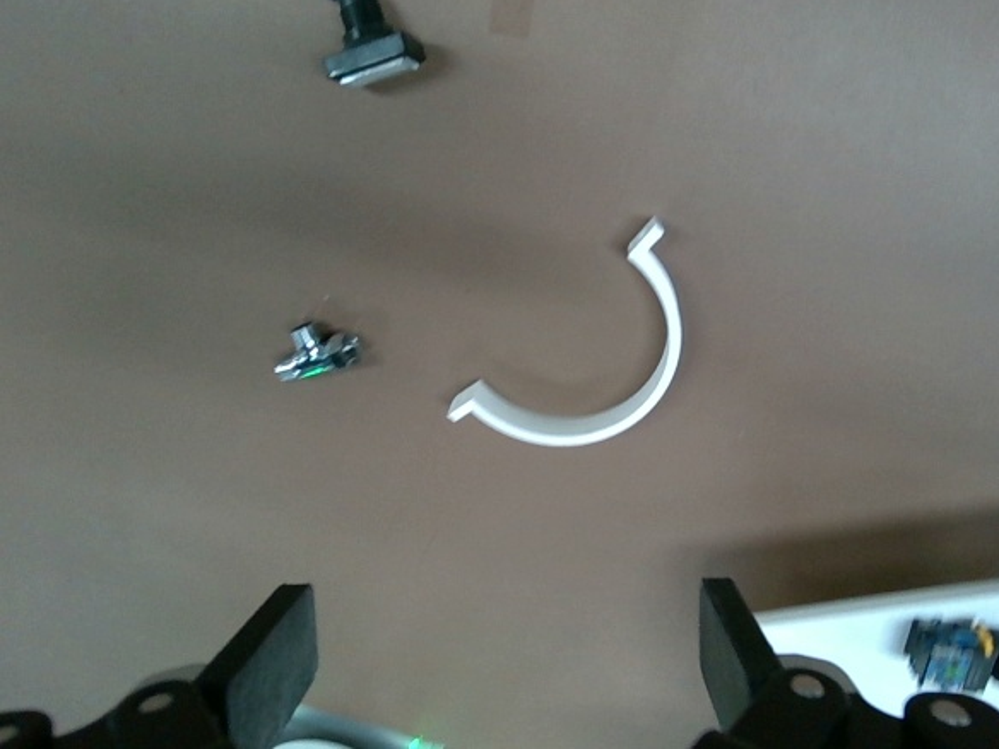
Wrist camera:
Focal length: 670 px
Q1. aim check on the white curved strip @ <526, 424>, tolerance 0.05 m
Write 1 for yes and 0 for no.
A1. 1

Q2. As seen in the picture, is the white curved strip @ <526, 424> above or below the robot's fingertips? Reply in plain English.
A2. The white curved strip @ <526, 424> appears above the robot's fingertips in the picture.

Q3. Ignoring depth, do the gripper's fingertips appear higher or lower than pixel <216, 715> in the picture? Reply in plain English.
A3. In the picture, the gripper's fingertips appear higher than pixel <216, 715>.

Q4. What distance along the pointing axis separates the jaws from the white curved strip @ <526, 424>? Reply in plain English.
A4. Around 0.310 m to go.

